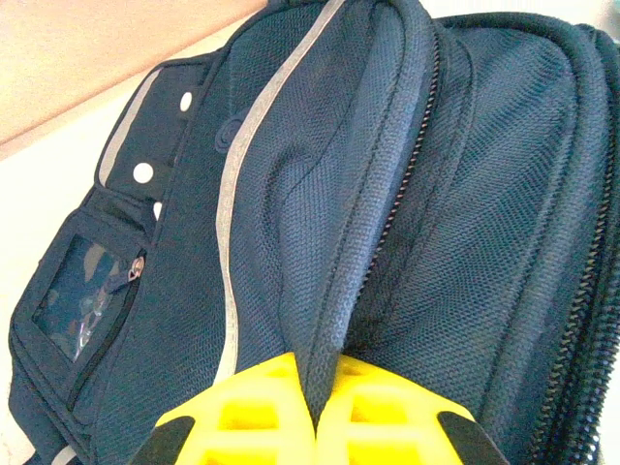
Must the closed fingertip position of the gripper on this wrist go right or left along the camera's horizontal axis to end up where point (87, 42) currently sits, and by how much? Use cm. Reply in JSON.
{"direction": "left", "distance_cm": 24.2}

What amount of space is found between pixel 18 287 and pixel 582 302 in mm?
471

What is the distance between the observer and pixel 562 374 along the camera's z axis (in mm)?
77

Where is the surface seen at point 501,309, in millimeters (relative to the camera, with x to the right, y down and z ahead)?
(41, 17, 81)

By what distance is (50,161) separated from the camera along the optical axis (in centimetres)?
43.0

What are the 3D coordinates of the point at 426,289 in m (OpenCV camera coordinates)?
(0.028, 0.014, 0.093)

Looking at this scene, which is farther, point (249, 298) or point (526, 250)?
point (249, 298)

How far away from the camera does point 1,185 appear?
42.8 centimetres

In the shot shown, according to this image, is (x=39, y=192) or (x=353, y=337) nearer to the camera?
(x=353, y=337)

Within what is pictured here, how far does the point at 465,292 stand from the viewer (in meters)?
0.088

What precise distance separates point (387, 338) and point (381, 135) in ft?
0.159

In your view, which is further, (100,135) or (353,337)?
(100,135)

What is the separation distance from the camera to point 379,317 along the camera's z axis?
0.094 metres

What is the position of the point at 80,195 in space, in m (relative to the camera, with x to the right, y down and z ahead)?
(-0.250, -0.040, 0.411)

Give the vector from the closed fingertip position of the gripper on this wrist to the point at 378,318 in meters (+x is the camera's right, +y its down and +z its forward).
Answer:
(0.015, -0.014, 0.000)

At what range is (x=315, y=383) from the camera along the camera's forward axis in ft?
0.236

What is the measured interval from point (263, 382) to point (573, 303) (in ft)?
0.218

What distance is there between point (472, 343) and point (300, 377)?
38mm

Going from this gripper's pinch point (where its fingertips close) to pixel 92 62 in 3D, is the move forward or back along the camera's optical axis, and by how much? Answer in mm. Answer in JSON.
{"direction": "forward", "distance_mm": 335}

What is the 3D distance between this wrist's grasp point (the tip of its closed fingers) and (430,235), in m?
0.044

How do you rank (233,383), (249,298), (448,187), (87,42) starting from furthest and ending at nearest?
(87,42) → (249,298) → (448,187) → (233,383)

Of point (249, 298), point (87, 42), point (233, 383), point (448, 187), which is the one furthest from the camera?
point (87, 42)

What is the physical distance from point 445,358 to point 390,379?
16 millimetres

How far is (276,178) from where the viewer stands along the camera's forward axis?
0.394 feet

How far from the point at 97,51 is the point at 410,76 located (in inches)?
17.94

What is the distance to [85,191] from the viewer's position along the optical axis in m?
0.411

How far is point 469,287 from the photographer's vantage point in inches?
3.44
